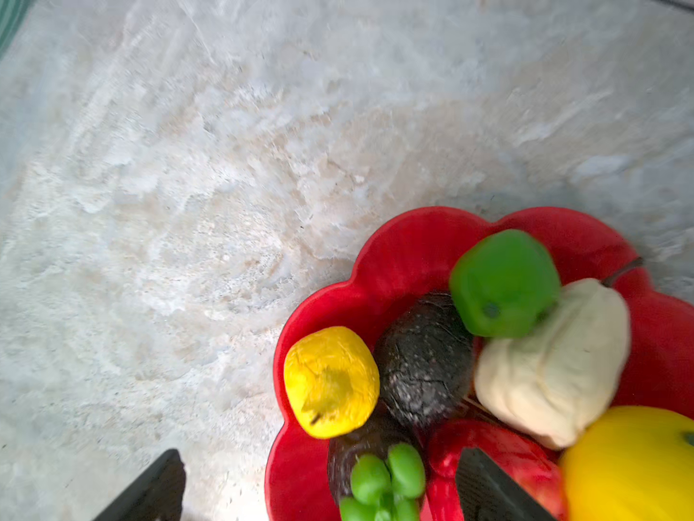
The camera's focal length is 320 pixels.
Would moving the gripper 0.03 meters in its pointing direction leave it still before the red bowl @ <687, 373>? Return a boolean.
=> True
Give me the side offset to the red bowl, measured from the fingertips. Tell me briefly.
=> My estimate is 0.198 meters to the right.
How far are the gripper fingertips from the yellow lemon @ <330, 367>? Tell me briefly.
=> 0.071 meters from the fingertips.
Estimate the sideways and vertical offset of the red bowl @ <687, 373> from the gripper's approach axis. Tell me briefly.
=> You'd move 0.198 meters to the right and 0.030 meters down.
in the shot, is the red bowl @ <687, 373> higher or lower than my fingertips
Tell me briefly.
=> The red bowl @ <687, 373> is higher in the shot.
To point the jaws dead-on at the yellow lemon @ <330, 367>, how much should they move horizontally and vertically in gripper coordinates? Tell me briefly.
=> You'd move 0.007 meters to the right and 0.022 meters down.
